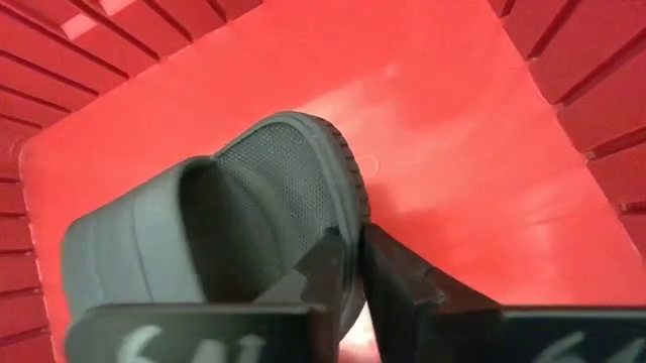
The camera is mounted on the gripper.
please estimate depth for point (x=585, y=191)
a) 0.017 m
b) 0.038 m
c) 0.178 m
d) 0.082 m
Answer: c) 0.178 m
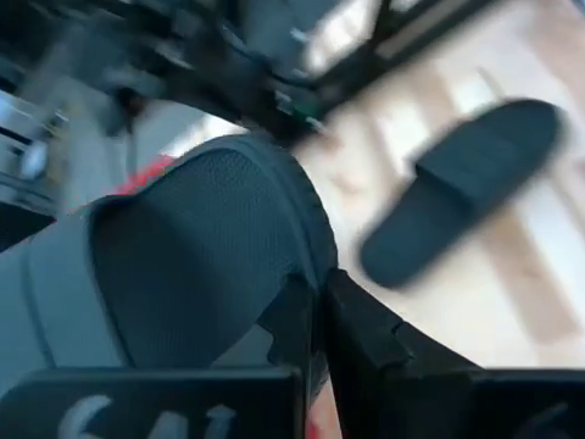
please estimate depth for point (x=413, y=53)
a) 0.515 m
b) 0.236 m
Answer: a) 0.515 m
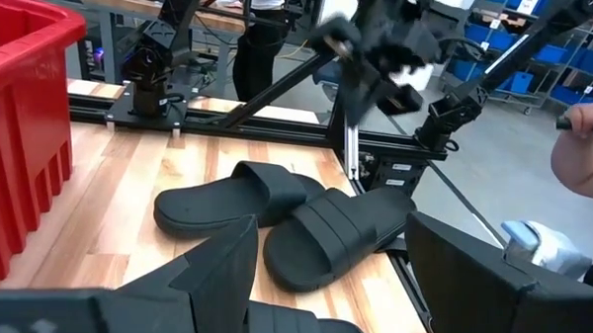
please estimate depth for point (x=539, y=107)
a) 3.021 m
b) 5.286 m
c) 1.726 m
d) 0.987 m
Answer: b) 5.286 m
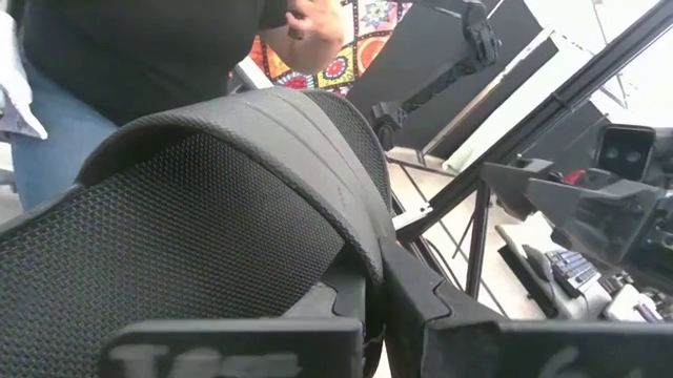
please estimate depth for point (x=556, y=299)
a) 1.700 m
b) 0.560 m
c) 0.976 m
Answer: c) 0.976 m
